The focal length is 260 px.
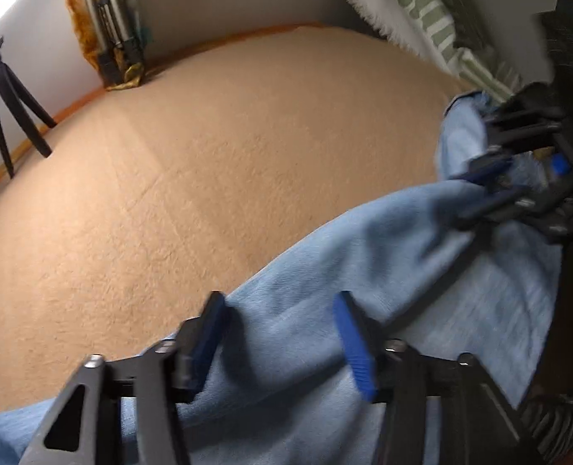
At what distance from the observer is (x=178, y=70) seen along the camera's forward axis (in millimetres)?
299

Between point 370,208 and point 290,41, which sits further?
point 290,41

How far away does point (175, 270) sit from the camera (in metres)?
0.144

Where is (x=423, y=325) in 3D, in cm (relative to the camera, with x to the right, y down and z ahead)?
(7.3, 5.0, 11.8)

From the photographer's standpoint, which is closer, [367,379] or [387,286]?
[367,379]

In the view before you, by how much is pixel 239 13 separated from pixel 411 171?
48.8 centimetres

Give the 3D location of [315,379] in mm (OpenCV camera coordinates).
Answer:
(14, 67, 104)

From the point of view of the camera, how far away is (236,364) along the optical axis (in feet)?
0.331

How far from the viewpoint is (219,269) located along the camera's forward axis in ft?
0.479

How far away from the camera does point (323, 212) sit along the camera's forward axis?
0.169 metres

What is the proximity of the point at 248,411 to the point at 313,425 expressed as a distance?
0.098 feet

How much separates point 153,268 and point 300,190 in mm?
111

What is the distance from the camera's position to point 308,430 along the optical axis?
0.091 metres

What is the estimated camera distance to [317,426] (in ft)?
0.301

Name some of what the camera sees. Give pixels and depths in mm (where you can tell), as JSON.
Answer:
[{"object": "tan bedspread", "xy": [202, 162], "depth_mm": 191}, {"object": "small black tripod", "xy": [19, 112]}, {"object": "green striped cloth", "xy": [432, 11]}]

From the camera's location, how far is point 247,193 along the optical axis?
175mm

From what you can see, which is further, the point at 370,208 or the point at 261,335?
the point at 370,208

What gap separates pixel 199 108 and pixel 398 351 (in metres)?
0.265
